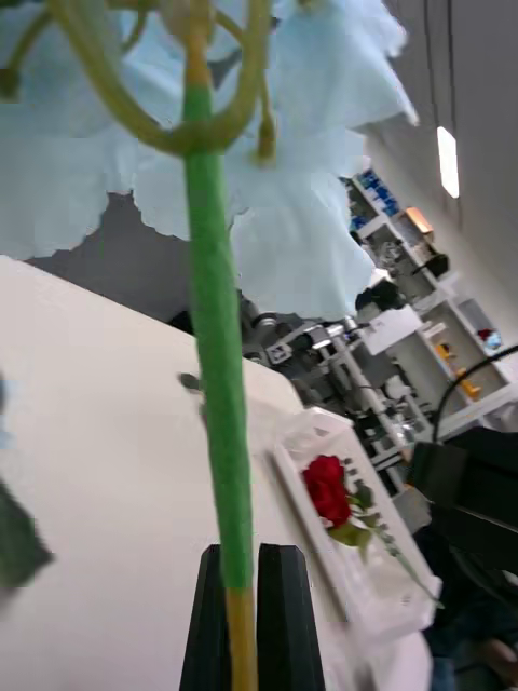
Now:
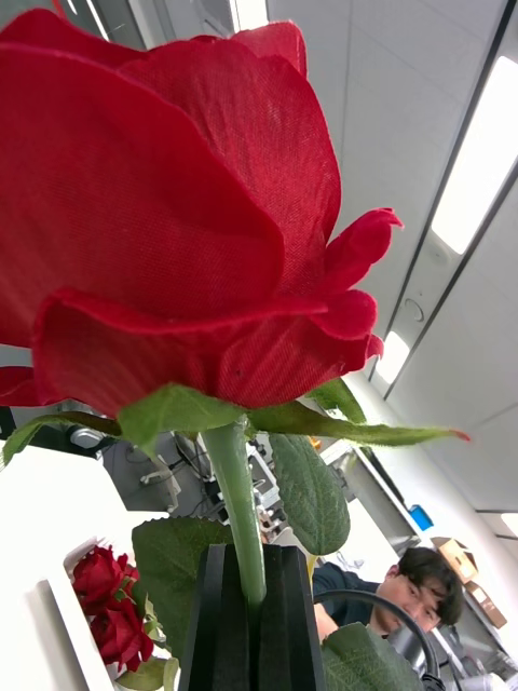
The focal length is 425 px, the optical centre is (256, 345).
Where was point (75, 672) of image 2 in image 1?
[294, 515]
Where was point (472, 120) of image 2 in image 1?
out of view
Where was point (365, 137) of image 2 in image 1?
out of view
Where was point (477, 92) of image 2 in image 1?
out of view
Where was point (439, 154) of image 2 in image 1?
out of view
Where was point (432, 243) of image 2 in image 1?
out of view
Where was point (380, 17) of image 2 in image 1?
out of view
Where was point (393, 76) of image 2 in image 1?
out of view
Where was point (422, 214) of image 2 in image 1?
out of view
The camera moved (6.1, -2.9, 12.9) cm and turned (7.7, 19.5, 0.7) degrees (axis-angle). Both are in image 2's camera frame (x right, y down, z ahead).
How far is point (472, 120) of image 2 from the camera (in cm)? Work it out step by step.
Same point in image 1: out of view, so can't triangulate
Depth ≈ 212.3 cm
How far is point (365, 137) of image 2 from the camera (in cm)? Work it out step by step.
Same point in image 1: out of view, so can't triangulate
Depth ≈ 291.2 cm
